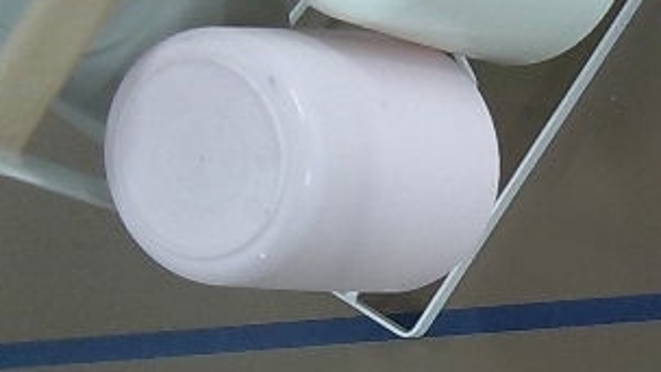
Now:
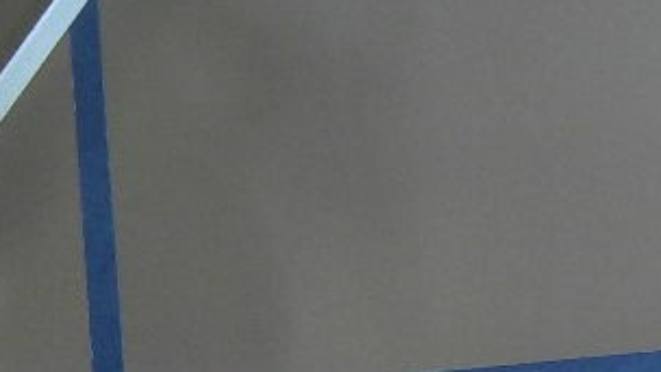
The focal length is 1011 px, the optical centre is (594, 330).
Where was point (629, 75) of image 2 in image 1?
out of view
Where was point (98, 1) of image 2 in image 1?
out of view
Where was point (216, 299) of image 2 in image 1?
out of view
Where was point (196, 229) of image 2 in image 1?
out of view
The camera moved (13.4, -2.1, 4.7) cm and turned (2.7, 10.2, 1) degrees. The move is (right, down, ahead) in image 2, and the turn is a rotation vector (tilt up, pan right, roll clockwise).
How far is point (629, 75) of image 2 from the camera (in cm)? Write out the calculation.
In image 1: out of view, so can't triangulate
Estimated depth ≈ 35.2 cm
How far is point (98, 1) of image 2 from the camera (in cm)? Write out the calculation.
In image 1: out of view, so can't triangulate
Estimated depth ≈ 33.7 cm
